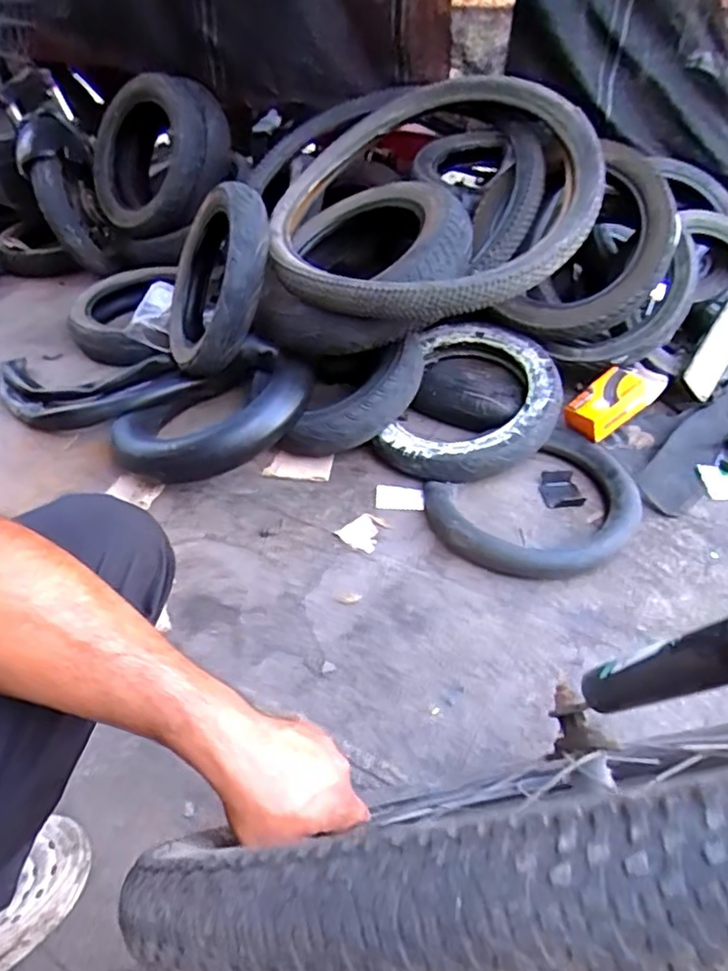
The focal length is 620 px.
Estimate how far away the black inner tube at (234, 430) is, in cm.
112.6
